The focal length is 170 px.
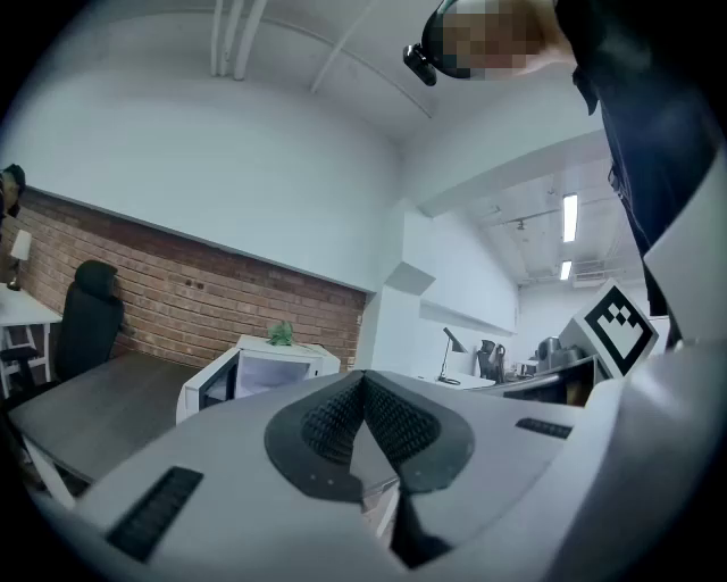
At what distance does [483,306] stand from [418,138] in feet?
7.615

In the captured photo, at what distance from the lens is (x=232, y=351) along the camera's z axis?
46.7cm

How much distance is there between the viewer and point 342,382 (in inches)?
3.70

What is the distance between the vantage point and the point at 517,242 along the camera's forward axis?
2.524 meters

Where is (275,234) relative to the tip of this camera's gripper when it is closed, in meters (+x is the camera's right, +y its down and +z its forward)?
(-0.479, -0.345, 0.729)

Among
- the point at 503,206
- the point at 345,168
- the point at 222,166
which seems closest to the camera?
the point at 222,166

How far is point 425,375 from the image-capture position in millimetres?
1559

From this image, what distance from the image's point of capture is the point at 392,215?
124.1 cm

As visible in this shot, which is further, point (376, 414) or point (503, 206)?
point (503, 206)

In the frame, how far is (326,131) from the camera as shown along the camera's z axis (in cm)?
105.7

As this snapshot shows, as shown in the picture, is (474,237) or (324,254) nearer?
(324,254)

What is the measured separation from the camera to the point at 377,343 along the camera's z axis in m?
1.081

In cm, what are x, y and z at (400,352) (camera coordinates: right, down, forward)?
(26.6, 45.9, 117.2)

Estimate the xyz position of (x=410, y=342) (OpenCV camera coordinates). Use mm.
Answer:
(354, 404, 1229)

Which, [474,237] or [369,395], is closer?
[369,395]

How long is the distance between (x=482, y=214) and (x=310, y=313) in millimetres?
2776

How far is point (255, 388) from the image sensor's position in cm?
61.6

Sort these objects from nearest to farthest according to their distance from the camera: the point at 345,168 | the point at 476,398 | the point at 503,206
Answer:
1. the point at 476,398
2. the point at 345,168
3. the point at 503,206

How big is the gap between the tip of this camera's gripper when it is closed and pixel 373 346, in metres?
1.022

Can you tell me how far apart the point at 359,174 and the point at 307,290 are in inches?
38.33

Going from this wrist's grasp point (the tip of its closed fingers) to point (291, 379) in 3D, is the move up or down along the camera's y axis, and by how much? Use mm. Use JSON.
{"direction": "down", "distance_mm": 428}

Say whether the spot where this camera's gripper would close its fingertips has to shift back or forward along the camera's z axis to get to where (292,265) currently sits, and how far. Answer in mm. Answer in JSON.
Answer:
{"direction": "forward", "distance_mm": 771}

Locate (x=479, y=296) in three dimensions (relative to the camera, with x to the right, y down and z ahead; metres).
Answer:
(1.654, 0.101, 2.162)

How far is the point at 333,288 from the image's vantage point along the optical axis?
114.1cm

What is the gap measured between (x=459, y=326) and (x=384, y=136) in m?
2.413

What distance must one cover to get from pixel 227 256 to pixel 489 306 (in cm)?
318.9

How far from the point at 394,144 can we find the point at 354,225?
1240mm
